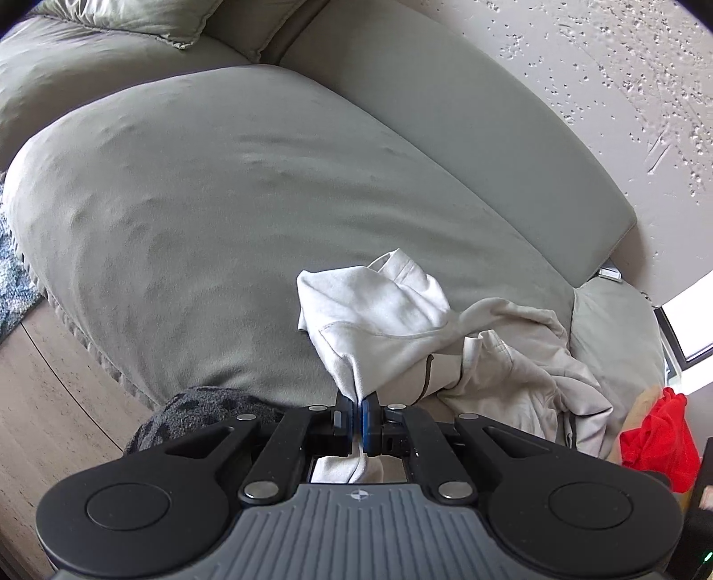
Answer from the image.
Where in the image do you see the sofa, and how far from the camera (in cm)?
Answer: (223,179), 28.3 centimeters
